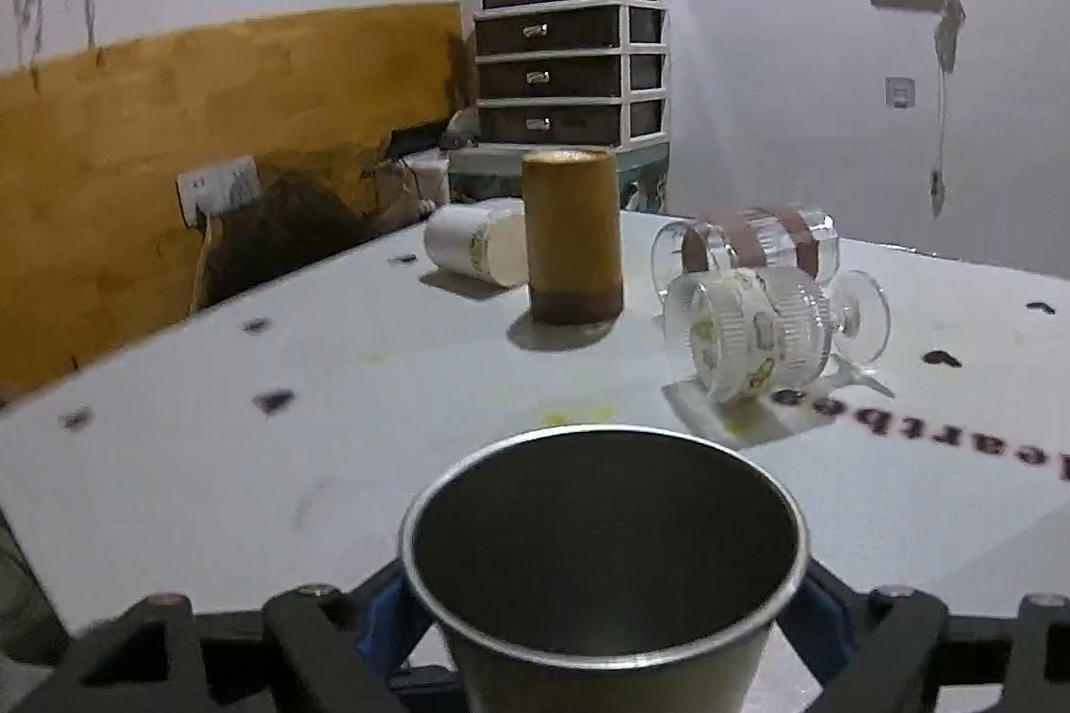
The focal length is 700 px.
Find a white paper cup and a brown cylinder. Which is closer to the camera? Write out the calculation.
White paper cup: at (473, 240), depth ≈ 54.8 cm
Brown cylinder: at (572, 210), depth ≈ 46.2 cm
Comparison: 46.2 < 54.8
Closer to the camera: brown cylinder
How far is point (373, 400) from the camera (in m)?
0.409
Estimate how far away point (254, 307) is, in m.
0.571
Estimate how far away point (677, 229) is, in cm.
46.9
